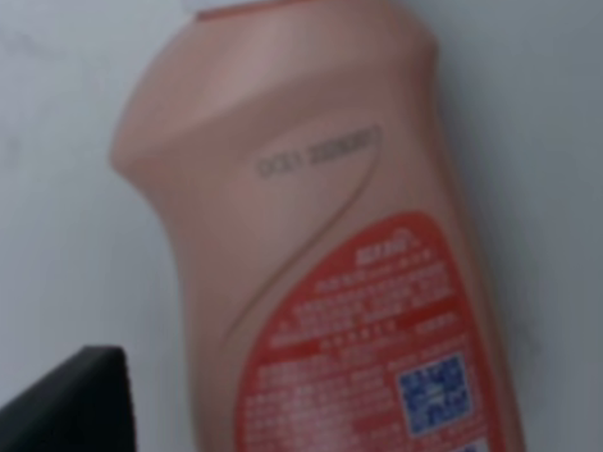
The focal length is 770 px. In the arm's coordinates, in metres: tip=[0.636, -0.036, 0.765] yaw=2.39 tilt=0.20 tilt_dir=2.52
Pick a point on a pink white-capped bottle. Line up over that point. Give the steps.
Pink white-capped bottle: at (320, 256)
Spot straight below the gripper: (410, 381)
Offset right in the image ≈ -0.013 m
Offset up in the image ≈ 0.021 m
Image right, in the arm's axes = (cos(yaw), sin(yaw)) = (cos(2.39), sin(2.39)) = (-0.731, 0.683)
Image up, in the arm's axes = (-sin(yaw), cos(yaw)) = (-0.683, -0.731)
Move = offset right × image right + offset up × image up = -0.013 × (-0.731, 0.683) + 0.021 × (-0.683, -0.731) = (-0.005, -0.024) m
Target = tip + move = (0.636, -0.036) + (-0.005, -0.024) = (0.631, -0.060) m
Distance to move = √((-0.005)² + (-0.024)²) = 0.025 m
Lined up before moving (within 0.02 m)? 0.025 ≥ 0.02, so no
